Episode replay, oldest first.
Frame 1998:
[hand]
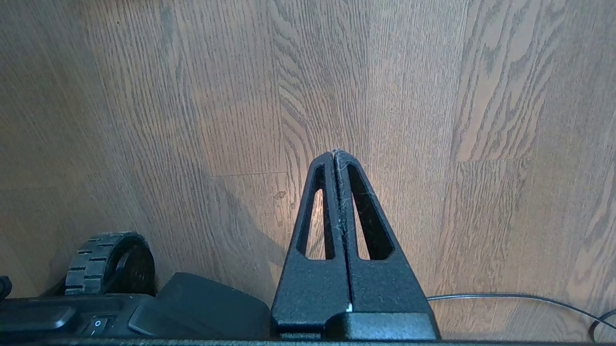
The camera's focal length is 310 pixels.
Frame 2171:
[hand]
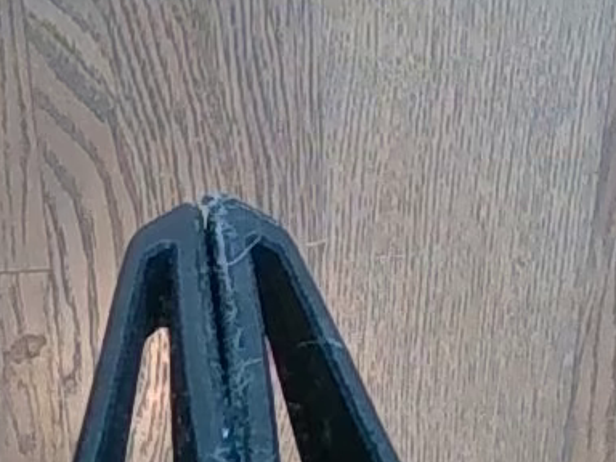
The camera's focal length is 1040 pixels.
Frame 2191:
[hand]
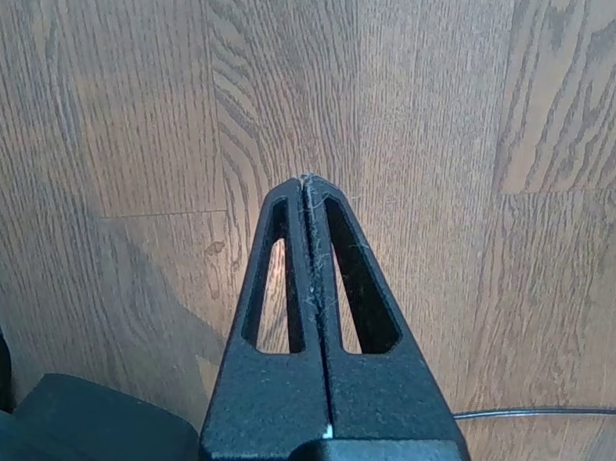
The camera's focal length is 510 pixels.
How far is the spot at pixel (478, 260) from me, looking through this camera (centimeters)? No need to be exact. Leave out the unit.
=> 51
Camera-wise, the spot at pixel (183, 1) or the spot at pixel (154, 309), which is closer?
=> spot at pixel (183, 1)
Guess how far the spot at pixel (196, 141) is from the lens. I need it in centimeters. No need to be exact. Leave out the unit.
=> 44
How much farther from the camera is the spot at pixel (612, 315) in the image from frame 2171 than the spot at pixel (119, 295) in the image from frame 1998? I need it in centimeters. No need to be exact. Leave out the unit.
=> 14
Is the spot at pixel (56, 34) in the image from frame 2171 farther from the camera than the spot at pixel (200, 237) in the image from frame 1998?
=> No.
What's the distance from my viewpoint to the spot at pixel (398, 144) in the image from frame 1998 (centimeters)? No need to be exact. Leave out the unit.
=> 46
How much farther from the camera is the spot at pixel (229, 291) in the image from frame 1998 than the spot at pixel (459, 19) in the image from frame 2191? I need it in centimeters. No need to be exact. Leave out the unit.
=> 12
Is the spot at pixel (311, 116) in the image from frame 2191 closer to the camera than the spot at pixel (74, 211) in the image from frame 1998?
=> Yes.
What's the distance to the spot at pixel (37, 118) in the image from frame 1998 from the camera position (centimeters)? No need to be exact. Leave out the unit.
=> 45
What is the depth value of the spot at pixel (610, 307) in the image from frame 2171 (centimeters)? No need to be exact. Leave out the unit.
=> 51
